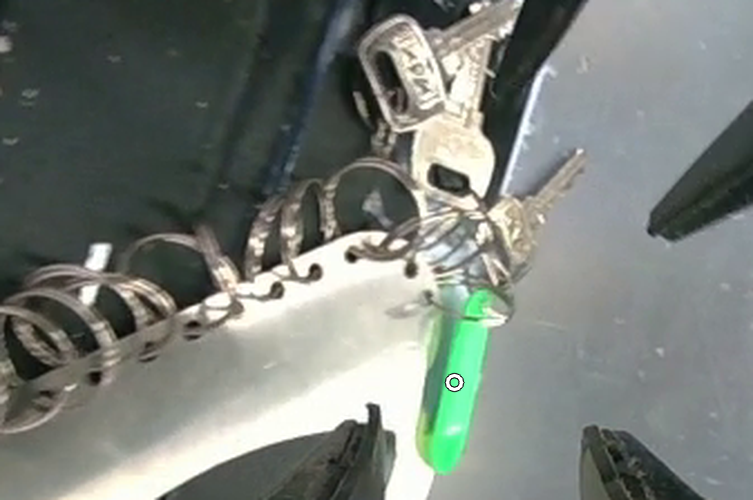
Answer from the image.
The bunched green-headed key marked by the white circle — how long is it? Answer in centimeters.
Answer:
around 4.5 cm
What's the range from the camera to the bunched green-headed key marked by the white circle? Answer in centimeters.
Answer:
around 22.4 cm
